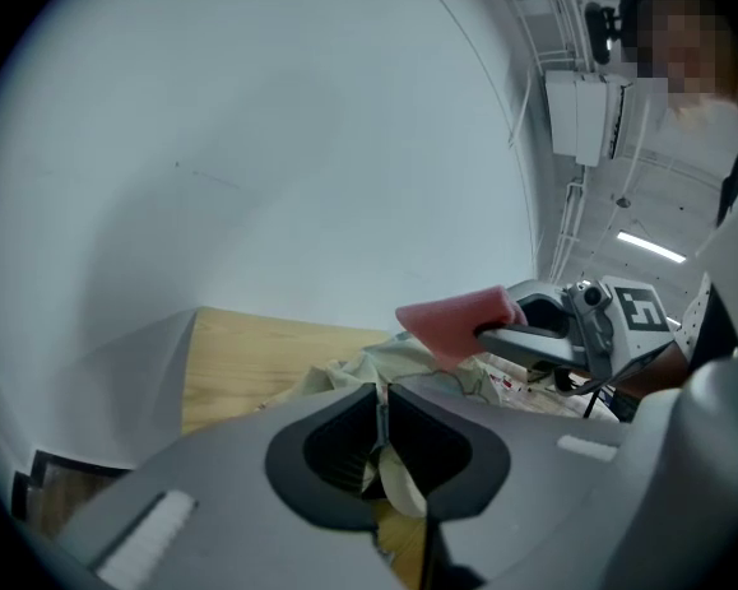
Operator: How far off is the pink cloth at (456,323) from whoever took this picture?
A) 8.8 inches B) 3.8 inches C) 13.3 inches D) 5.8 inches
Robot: D
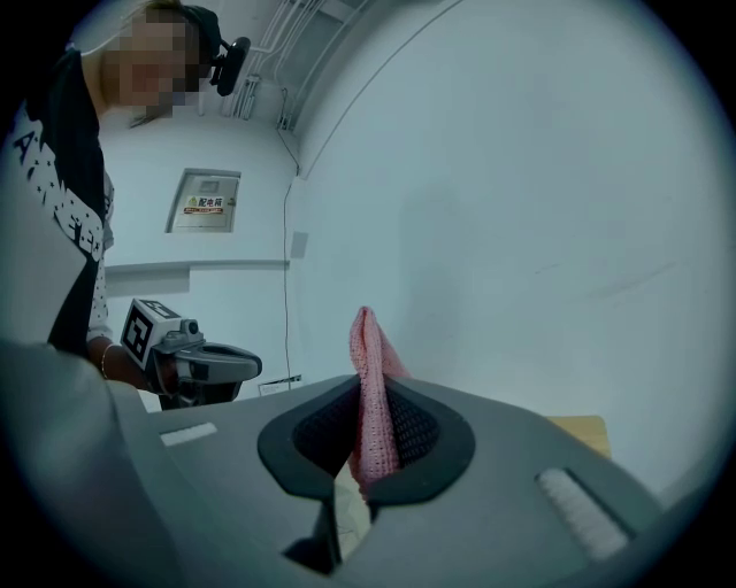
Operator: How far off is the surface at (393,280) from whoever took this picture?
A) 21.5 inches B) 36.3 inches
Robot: A
